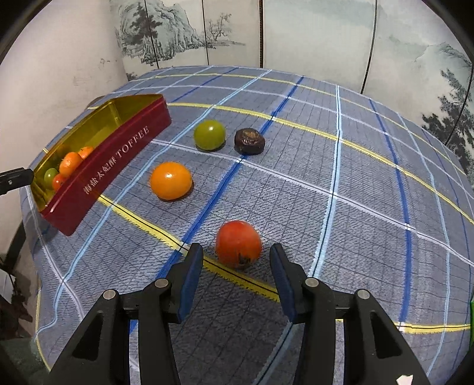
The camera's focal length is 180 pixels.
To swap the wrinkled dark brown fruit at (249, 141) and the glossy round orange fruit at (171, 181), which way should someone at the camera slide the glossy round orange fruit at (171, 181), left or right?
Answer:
right
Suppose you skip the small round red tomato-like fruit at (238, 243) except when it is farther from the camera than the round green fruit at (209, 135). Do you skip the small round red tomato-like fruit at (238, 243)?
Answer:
yes
